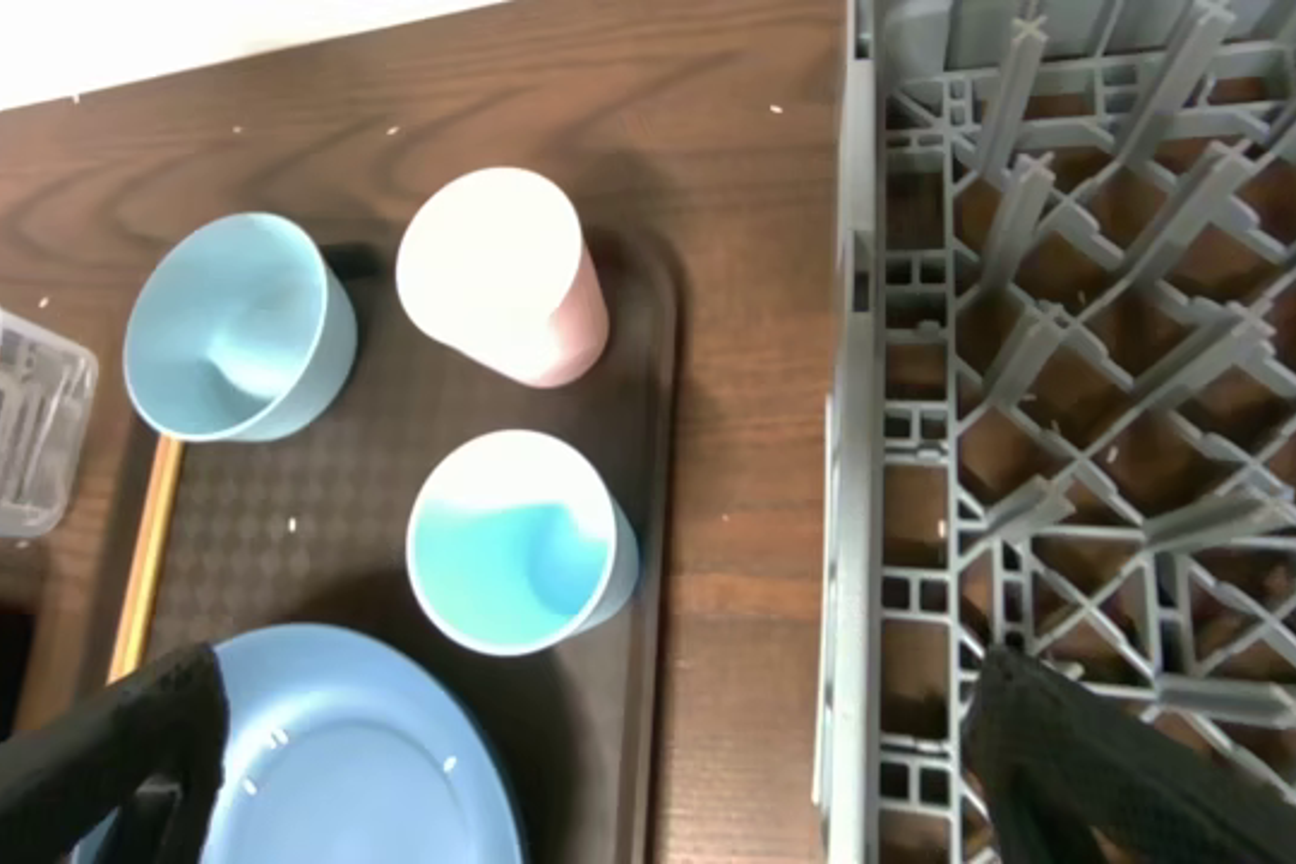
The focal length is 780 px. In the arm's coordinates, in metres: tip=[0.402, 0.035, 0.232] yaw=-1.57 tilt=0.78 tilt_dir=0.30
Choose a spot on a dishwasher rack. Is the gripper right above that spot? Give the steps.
Dishwasher rack: pixel (1153, 548)
Spot straight below the gripper: (776, 688)
Gap right in the picture ~ 0.133 m
Gap up in the picture ~ 0.047 m
Picture right, in the arm's axes = (cos(yaw), sin(yaw)) = (cos(-1.57), sin(-1.57)) = (0.001, -1.000)
Picture up, in the arm's axes = (-sin(yaw), cos(yaw)) = (1.000, 0.001)
Move = gap right * picture right + gap up * picture up = 0.133 * (0.001, -1.000) + 0.047 * (1.000, 0.001) = (0.047, -0.133) m
Goal = tip + move = (0.402, 0.035) + (0.047, -0.133) = (0.449, -0.098) m
Length of the move = sqrt(0.047**2 + (-0.133)**2) = 0.141 m
Lined up (within 0.02 m)? 0.141 >= 0.02, so no
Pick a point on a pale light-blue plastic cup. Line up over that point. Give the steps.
Pale light-blue plastic cup: pixel (524, 543)
Spot straight below the gripper: (776, 688)
Gap right in the picture ~ -0.103 m
Gap up in the picture ~ 0.059 m
Picture right, in the arm's axes = (cos(yaw), sin(yaw)) = (cos(-1.57), sin(-1.57)) = (0.001, -1.000)
Picture up, in the arm's axes = (-sin(yaw), cos(yaw)) = (1.000, 0.001)
Move = gap right * picture right + gap up * picture up = -0.103 * (0.001, -1.000) + 0.059 * (1.000, 0.001) = (0.059, 0.103) m
Goal = tip + move = (0.402, 0.035) + (0.059, 0.103) = (0.461, 0.138) m
Length of the move = sqrt(0.059**2 + 0.103**2) = 0.119 m
Lined up already (within 0.02 m)? 0.119 >= 0.02, so no
